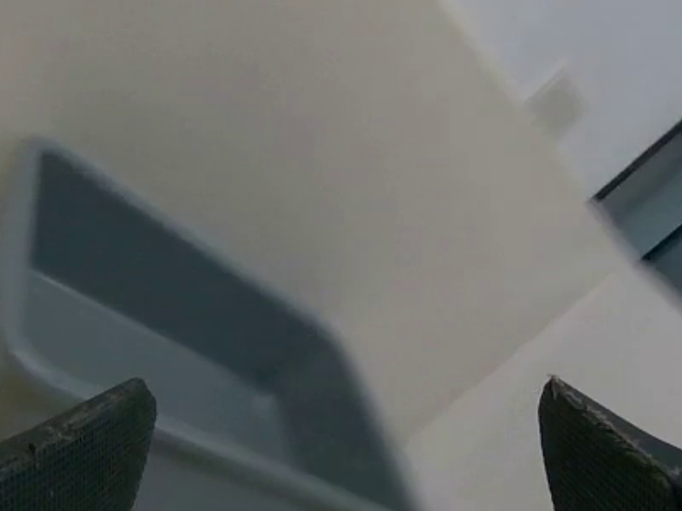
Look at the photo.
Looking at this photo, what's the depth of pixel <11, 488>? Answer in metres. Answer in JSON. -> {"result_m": 0.09}
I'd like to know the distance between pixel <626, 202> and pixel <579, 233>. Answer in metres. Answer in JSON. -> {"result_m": 2.91}
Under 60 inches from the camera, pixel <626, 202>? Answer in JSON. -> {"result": false}
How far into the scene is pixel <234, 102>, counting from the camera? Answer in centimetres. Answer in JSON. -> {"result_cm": 76}
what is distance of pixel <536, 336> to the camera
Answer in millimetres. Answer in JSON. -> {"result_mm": 1133}
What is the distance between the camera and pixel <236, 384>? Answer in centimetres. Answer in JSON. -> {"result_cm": 94}
